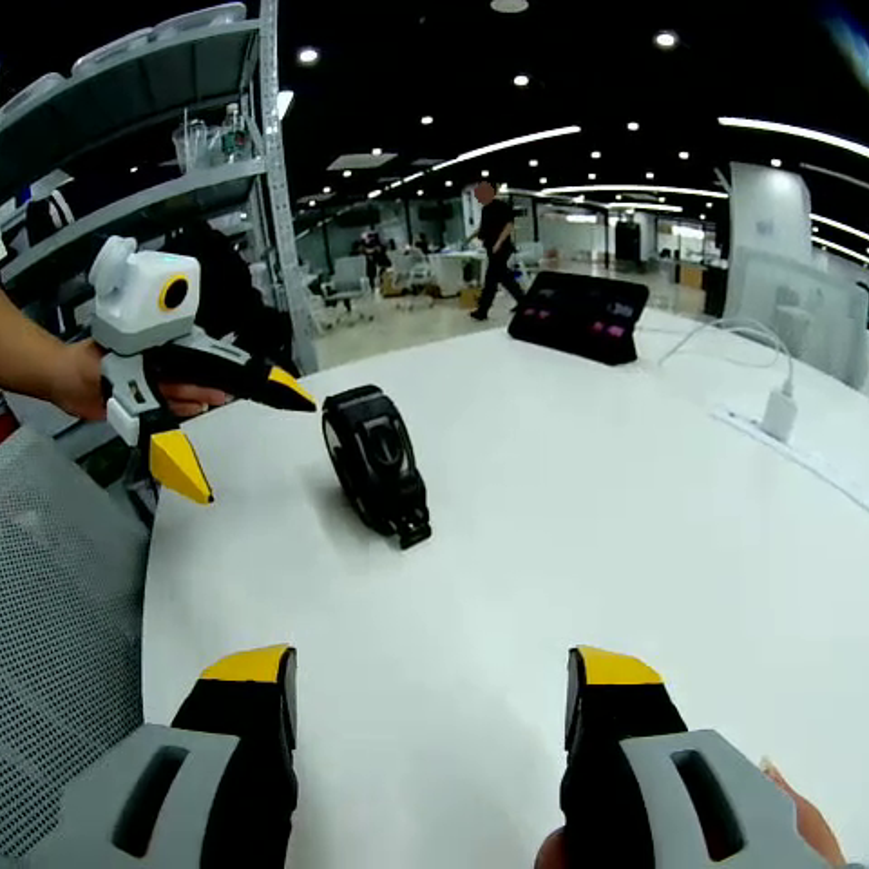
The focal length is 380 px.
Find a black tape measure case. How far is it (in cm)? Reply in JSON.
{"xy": [364, 433], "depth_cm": 23.9}
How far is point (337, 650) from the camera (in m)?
0.184
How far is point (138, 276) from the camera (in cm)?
16.6
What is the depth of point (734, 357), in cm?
55.1
